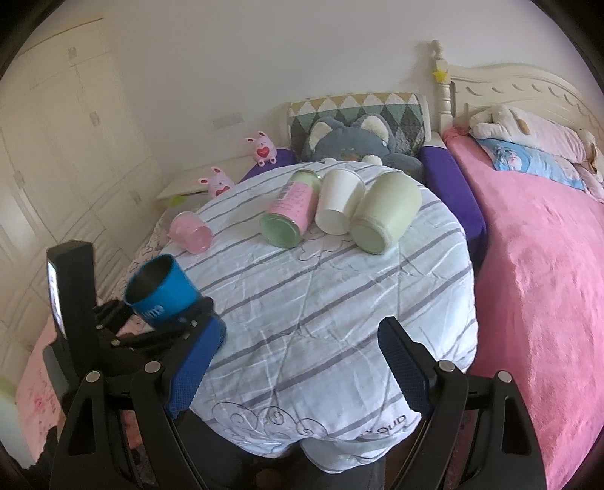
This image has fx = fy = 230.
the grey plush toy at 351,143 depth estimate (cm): 85.9
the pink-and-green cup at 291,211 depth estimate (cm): 31.3
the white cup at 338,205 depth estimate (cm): 30.4
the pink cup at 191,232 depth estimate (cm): 36.2
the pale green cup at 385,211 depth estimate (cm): 26.1
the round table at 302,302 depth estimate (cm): 26.9
